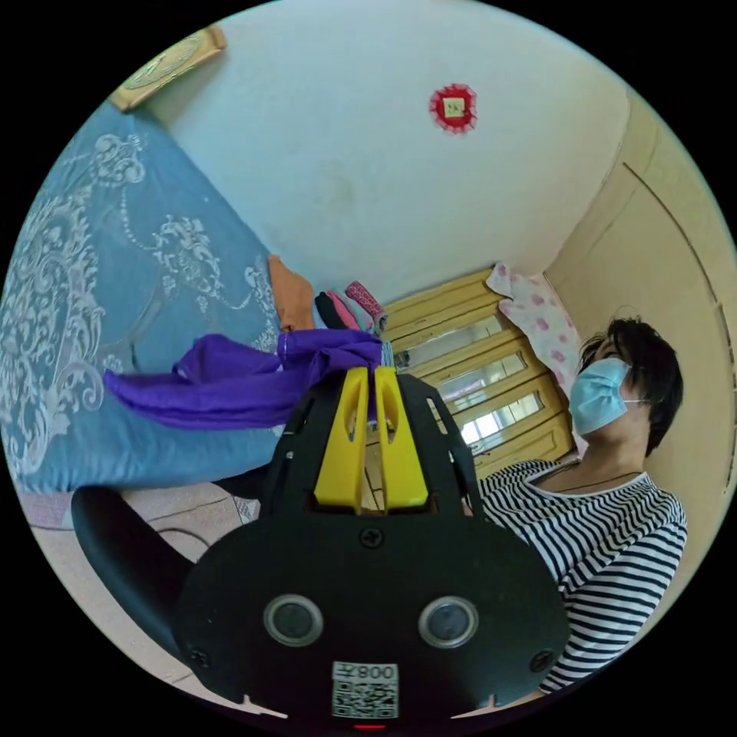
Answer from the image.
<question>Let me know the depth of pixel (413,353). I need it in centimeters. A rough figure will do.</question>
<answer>About 214 cm from the camera.</answer>
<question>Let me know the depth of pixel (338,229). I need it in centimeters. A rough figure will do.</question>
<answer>About 120 cm from the camera.</answer>
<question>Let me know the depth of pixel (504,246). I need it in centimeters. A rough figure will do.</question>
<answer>About 171 cm from the camera.</answer>
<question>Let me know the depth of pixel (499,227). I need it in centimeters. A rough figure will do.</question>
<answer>About 145 cm from the camera.</answer>
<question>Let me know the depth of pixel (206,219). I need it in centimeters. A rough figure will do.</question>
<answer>About 57 cm from the camera.</answer>
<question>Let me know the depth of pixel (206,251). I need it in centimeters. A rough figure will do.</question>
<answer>About 57 cm from the camera.</answer>
